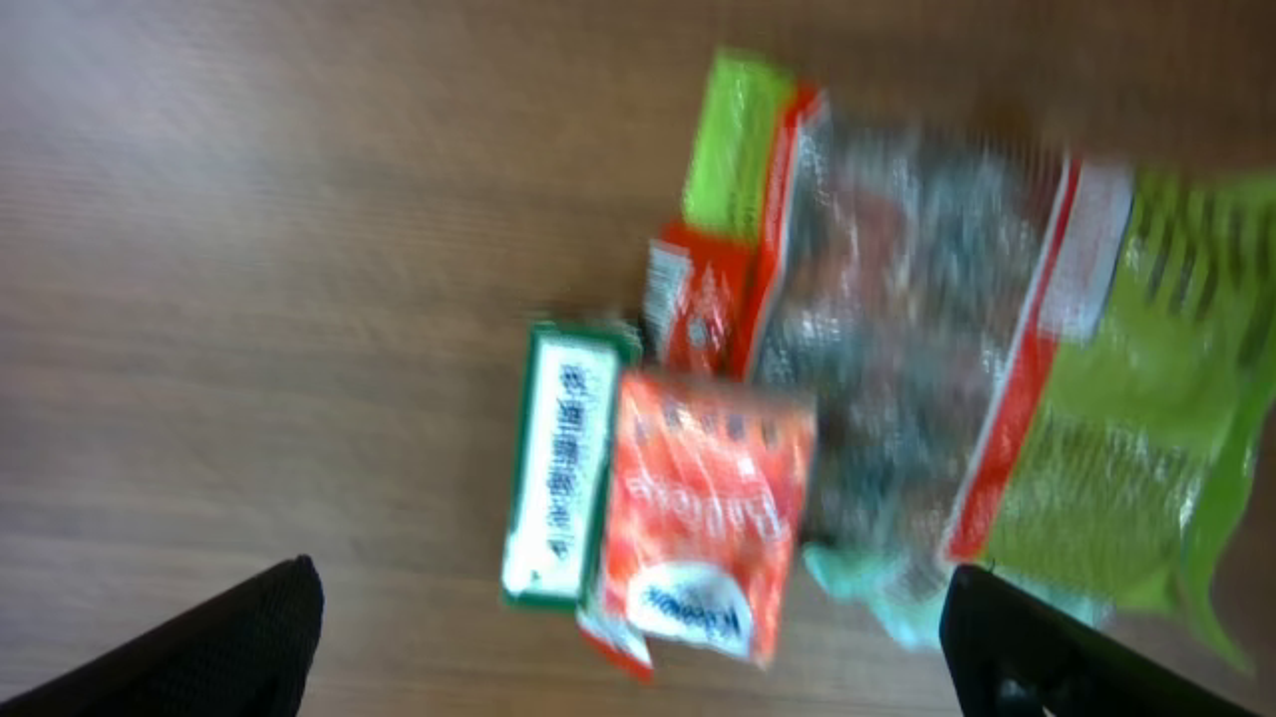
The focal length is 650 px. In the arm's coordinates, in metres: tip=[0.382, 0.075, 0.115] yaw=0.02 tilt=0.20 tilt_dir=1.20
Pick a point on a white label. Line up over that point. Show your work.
White label: pixel (579, 367)
Going straight down, the gripper lands at: (609, 409)
Offset right in the picture ≈ -0.008 m
Offset up in the picture ≈ 0.008 m
Picture right, in the arm's axes = (cos(yaw), sin(yaw)) = (cos(0.02), sin(0.02)) = (1.000, 0.020)
Picture up, in the arm's axes = (-sin(yaw), cos(yaw)) = (-0.020, 1.000)
Move = offset right × picture right + offset up × picture up = -0.008 × (1.000, 0.020) + 0.008 × (-0.020, 1.000) = (-0.008, 0.008) m
New position = tip + move = (0.382, 0.075) + (-0.008, 0.008) = (0.374, 0.083) m
Length of the move = √((-0.008)² + 0.008²) = 0.011 m
Lined up already (within 0.02 m)? 0.011 < 0.02, so yes
